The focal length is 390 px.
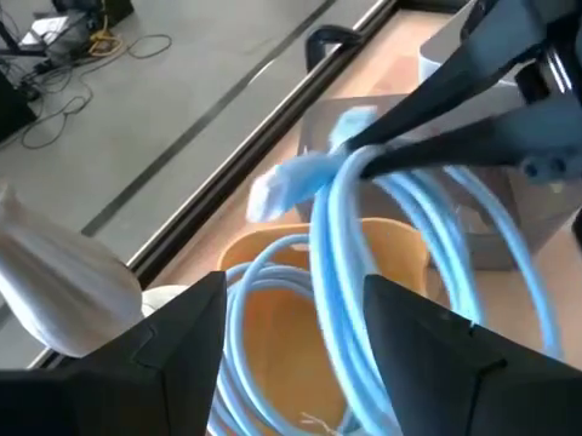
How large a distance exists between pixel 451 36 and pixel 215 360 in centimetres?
44.6

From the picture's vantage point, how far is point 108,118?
223.2cm

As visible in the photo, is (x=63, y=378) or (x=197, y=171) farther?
(x=197, y=171)

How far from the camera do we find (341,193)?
0.513ft

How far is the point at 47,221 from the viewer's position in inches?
7.00

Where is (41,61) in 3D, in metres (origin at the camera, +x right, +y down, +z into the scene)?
(-1.760, -1.112, 2.628)

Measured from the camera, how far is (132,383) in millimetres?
48

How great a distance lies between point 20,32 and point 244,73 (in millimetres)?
1799

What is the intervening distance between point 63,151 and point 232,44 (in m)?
1.234

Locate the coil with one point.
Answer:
(334, 267)

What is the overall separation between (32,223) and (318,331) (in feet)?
0.727

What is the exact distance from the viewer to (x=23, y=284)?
0.165 metres

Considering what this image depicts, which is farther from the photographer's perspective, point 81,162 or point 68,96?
point 68,96

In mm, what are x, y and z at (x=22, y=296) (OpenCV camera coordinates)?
(-122, 36, 168)

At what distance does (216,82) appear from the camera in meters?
2.266

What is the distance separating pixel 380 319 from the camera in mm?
95

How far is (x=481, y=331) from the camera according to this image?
0.243 feet

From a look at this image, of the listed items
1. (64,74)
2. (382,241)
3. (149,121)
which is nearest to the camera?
(382,241)
